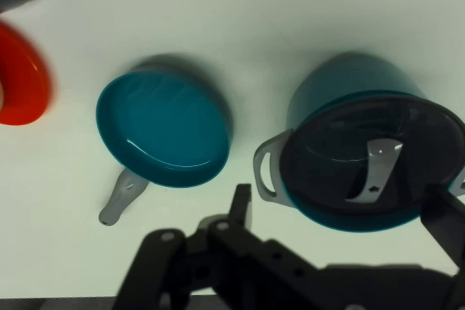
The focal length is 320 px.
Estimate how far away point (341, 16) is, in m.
0.231
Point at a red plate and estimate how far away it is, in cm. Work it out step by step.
Position in the image: (24, 81)
Opposite edges: (24, 37), (24, 124)
Apparent size = 124 - 37 = 87 px
Real size: about 8.0 cm
Depth = focal length * real size / apparent size = 320 * 8.0 / 87 = 29.4 cm
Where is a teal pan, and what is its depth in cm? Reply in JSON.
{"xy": [169, 121], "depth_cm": 29.0}
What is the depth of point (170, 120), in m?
0.289
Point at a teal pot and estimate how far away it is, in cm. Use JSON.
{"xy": [353, 77], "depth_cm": 19.8}
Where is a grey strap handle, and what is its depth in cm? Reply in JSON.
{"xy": [380, 167], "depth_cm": 17.6}
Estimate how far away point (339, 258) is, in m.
0.381
